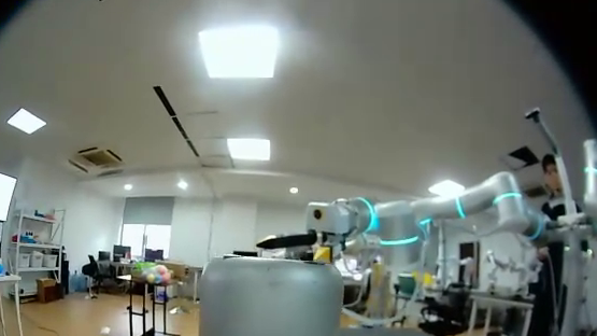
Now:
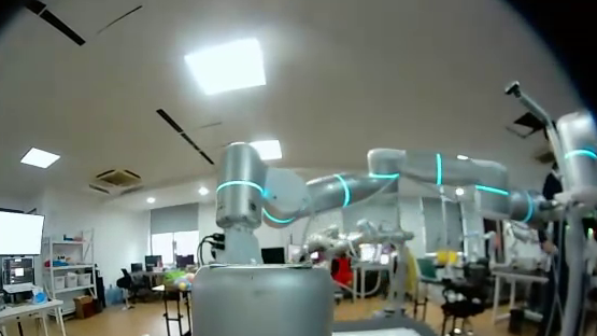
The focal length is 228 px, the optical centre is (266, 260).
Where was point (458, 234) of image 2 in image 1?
[435, 257]
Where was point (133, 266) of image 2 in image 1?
[101, 254]
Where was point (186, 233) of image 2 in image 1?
[158, 226]
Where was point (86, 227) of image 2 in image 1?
[59, 206]
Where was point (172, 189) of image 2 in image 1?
[152, 177]
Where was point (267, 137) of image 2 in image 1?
[259, 136]
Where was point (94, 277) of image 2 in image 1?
[60, 260]
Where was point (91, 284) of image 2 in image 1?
[56, 267]
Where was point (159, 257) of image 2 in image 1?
[128, 249]
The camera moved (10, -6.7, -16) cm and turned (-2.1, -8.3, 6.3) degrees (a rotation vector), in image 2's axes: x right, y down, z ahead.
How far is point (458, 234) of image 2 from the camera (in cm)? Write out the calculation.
In image 1: (435, 257)
Lens distortion: too large to triangulate
Depth: about 367.1 cm
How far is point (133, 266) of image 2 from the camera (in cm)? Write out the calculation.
In image 1: (101, 254)
Lens distortion: too large to triangulate
Depth: about 500.0 cm
